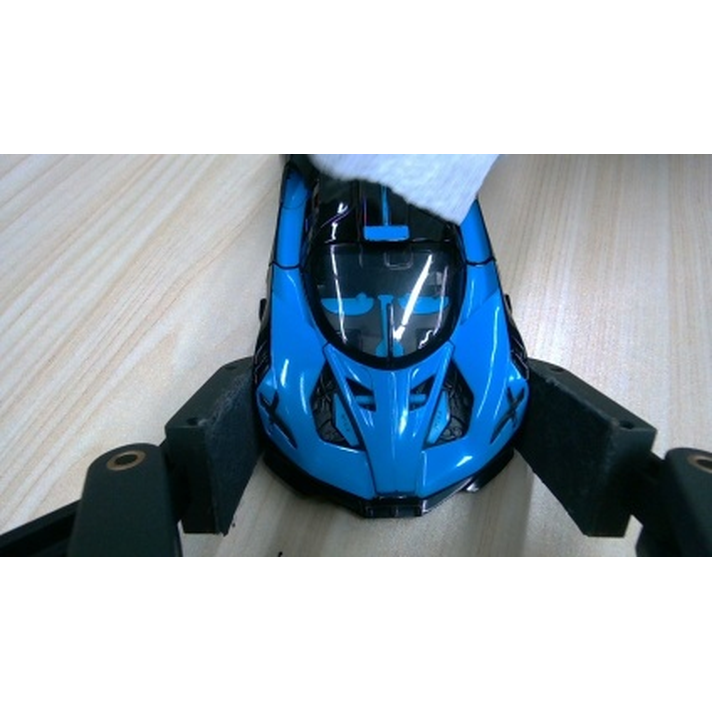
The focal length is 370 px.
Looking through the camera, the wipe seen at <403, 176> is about 8.6cm away.
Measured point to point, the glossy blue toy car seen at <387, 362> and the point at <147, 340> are 8.5cm apart.
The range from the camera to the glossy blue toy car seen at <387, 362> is 8.1cm.
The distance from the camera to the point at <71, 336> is 12.0cm.
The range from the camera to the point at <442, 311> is 8.4cm.
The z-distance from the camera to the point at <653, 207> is 14.4cm.
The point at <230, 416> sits 7.1cm from the camera.
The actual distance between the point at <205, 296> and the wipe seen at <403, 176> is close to 7.8cm.
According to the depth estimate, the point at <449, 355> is 7.9cm from the camera.
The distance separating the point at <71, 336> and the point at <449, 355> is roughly 12.2cm.
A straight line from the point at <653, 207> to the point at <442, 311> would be 12.6cm long.
